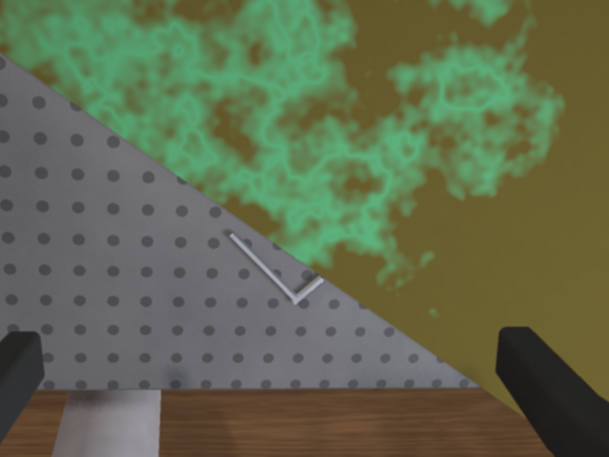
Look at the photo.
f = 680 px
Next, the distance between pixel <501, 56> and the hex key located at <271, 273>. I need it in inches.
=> 4.6 inches
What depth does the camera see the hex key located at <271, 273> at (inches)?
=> 10.3 inches
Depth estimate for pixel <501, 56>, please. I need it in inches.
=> 9.9 inches
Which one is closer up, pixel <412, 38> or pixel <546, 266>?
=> pixel <412, 38>
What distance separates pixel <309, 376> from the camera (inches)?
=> 11.2 inches
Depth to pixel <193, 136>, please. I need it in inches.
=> 9.5 inches
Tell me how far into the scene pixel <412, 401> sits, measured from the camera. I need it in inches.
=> 44.1 inches
